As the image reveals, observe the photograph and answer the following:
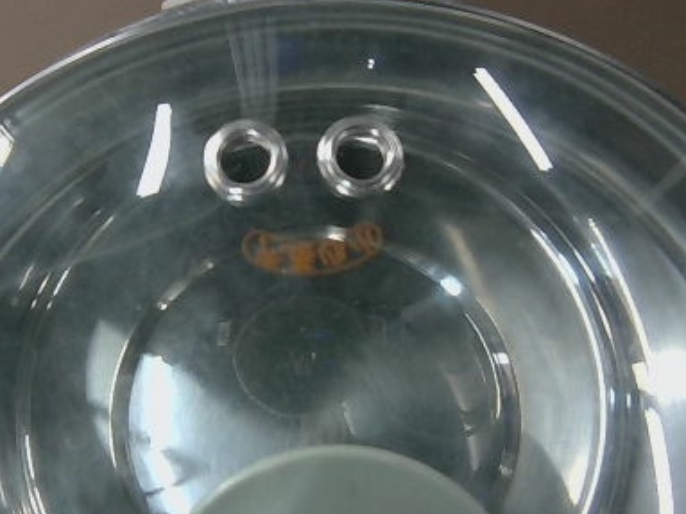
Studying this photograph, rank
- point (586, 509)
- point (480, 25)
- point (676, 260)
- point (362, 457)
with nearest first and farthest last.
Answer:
point (362, 457) < point (480, 25) < point (676, 260) < point (586, 509)

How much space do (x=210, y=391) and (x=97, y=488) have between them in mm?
48

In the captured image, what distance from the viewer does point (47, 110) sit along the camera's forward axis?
0.565ft

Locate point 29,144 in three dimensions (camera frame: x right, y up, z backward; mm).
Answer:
(-68, 24, -174)

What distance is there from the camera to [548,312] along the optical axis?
0.263m

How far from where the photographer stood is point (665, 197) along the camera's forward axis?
0.188 meters

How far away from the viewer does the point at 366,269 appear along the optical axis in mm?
269

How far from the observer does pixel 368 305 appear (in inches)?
10.75

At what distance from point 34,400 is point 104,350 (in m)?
0.026

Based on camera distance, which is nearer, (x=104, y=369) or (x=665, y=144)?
(x=665, y=144)

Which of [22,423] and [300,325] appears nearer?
[22,423]

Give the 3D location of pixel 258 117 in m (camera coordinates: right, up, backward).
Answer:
(-0.020, 0.033, -0.196)

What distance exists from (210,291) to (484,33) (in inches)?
5.00

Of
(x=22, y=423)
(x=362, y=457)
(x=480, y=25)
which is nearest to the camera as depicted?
(x=362, y=457)

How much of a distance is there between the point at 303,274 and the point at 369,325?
0.093 ft

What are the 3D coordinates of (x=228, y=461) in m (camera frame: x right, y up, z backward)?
(-0.039, -0.069, -0.277)

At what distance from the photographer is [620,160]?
18.6 cm

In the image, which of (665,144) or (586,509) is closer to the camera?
(665,144)

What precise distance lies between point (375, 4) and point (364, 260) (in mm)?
108

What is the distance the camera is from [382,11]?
17.3 cm

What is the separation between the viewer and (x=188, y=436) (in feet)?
0.903

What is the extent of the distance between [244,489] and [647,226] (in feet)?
0.369

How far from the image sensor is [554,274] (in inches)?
10.05
